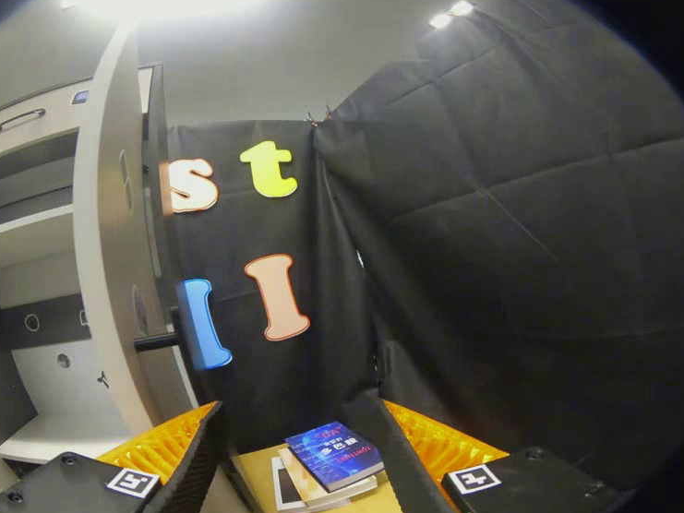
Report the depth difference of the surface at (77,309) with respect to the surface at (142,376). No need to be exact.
311mm

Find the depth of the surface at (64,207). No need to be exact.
265mm

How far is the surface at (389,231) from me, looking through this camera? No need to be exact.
879mm

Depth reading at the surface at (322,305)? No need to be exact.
1011mm

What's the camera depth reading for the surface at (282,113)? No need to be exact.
1121mm

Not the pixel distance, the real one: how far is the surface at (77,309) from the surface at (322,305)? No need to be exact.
767mm

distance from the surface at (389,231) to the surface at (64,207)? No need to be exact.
803mm

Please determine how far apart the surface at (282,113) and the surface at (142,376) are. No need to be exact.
1277mm

